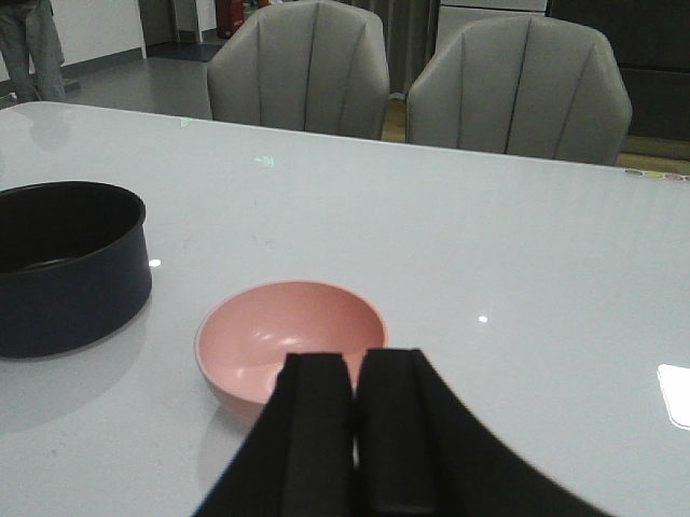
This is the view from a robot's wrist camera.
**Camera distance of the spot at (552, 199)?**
Somewhere near 0.745m.

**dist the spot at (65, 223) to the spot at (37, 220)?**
Approximately 0.025m.

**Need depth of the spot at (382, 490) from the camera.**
The depth is 0.073m.

